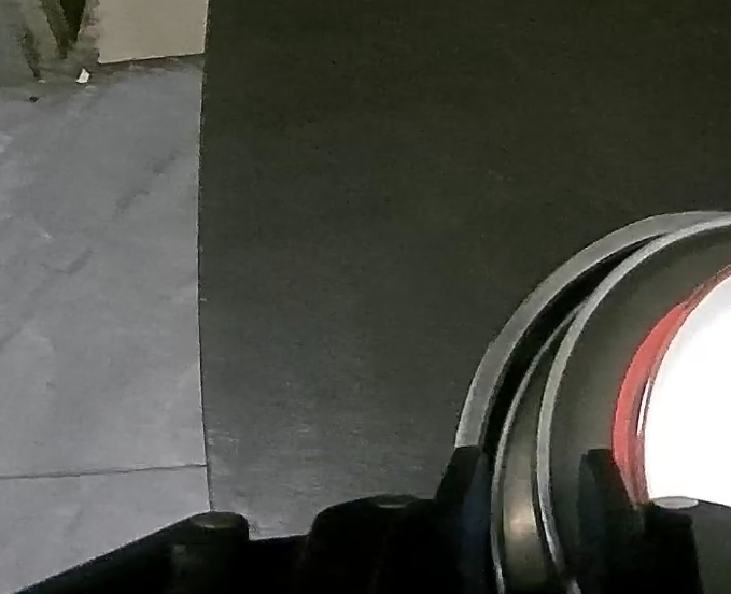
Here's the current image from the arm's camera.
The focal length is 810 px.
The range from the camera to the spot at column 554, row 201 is 25cm.
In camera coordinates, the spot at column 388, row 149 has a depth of 25cm.
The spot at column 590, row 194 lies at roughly 25cm from the camera.
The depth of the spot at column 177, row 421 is 98cm.
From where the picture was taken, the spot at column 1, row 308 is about 103cm away.
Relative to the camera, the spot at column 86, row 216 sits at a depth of 108cm.
